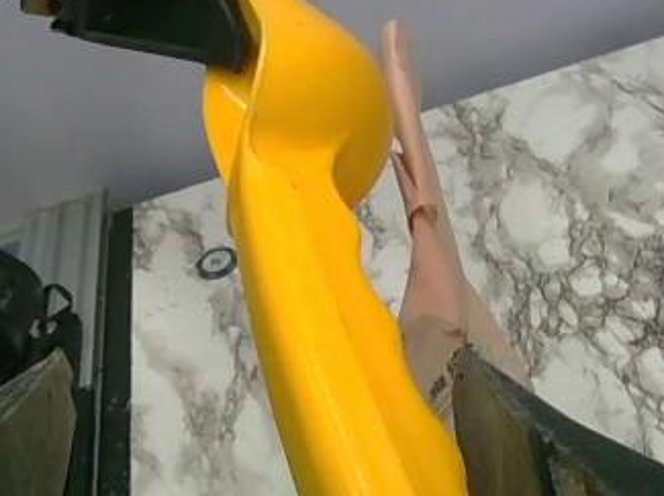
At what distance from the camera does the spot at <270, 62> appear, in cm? about 19.1 cm
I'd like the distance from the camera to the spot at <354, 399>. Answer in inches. about 5.1 in
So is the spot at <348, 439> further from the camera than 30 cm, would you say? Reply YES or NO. NO
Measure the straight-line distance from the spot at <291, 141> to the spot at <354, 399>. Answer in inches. about 3.0 in
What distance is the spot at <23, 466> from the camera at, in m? about 0.118 m
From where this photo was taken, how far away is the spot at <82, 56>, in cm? about 76.6 cm
